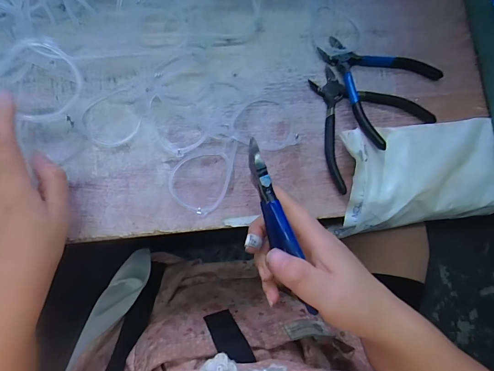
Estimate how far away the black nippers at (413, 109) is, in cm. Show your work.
Edge pixels: (336, 189), (432, 113)
Physical size ≈ 12.2 cm
Size in the image = √((432 − 336)² + (189 − 113)²) = 122 px
Focal length ≈ 320 px
Depth = focal length × physical size ÷ size in the image = 320 × 12.2 ÷ 122 = 32.0 cm
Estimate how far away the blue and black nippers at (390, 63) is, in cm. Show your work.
Edge pixels: (328, 39), (385, 144)
Physical size ≈ 11.9 cm
Size in the image = √((385 − 328)² + (144 − 39)²) = 119 px
Depth = focal length × physical size ÷ size in the image = 320 × 11.9 ÷ 119 = 32.0 cm
